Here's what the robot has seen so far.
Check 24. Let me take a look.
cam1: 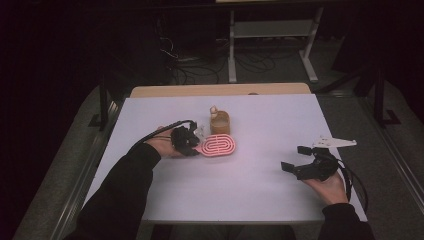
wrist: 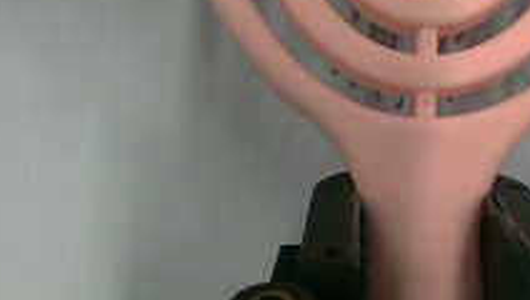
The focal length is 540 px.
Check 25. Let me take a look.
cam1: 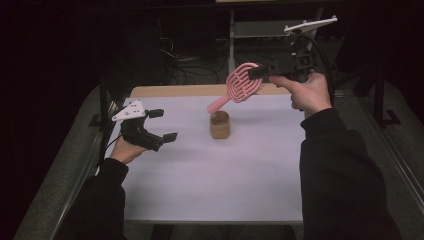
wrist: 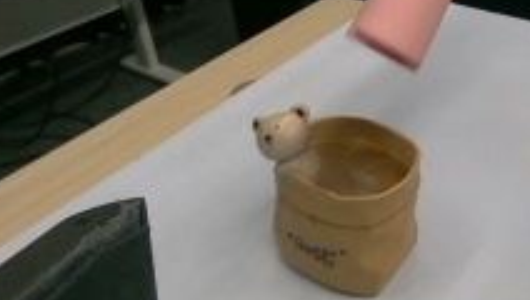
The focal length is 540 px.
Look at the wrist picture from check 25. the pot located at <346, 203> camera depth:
26.2 cm
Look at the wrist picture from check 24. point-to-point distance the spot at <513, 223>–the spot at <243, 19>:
4.6 cm
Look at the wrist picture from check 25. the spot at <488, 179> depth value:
37.3 cm
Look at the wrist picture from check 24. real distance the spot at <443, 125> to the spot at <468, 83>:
0.7 cm
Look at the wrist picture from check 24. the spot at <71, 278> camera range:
14.4 cm
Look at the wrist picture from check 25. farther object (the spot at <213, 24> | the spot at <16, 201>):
the spot at <213, 24>
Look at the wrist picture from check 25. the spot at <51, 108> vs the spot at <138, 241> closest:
the spot at <138, 241>
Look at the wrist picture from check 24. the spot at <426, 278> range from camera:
7.4 cm
